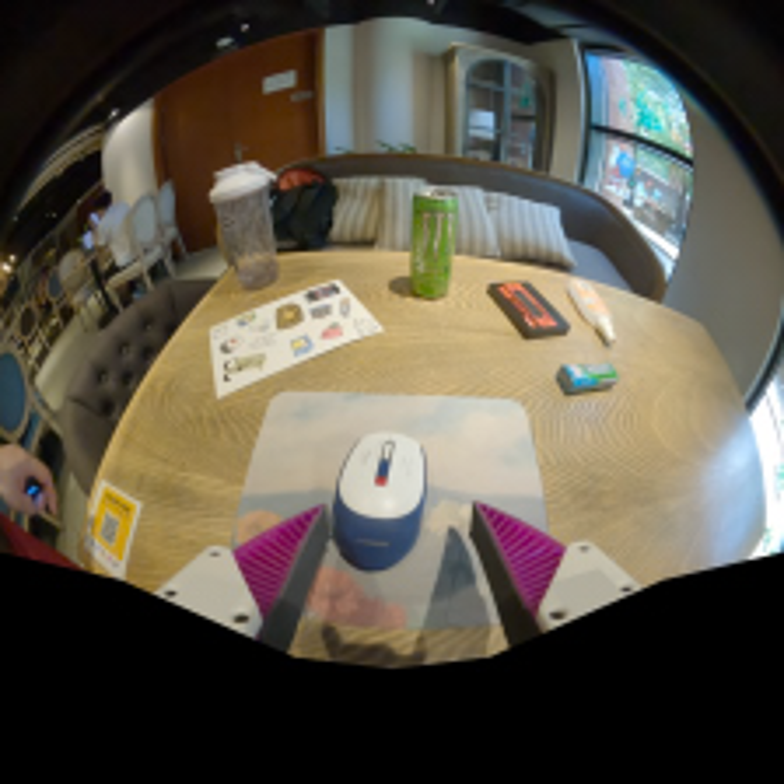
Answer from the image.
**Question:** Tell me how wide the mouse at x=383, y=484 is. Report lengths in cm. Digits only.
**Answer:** 5.9

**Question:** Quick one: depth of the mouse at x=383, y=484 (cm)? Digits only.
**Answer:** 20.3

